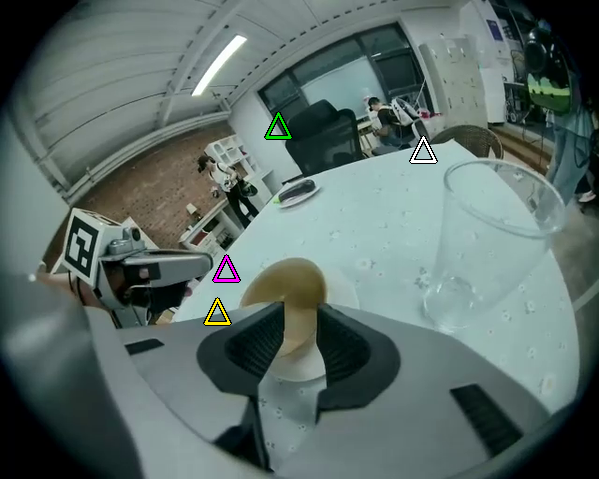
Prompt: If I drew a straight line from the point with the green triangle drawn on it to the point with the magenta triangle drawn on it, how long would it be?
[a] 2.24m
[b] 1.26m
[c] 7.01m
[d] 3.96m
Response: d

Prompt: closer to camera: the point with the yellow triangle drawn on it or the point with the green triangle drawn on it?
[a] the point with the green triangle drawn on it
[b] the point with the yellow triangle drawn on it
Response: b

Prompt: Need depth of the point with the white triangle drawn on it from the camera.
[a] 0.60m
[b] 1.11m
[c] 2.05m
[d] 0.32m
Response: d

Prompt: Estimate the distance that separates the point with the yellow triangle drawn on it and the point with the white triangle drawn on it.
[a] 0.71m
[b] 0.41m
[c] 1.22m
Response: a

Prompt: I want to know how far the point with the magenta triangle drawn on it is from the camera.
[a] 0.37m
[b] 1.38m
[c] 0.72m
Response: a

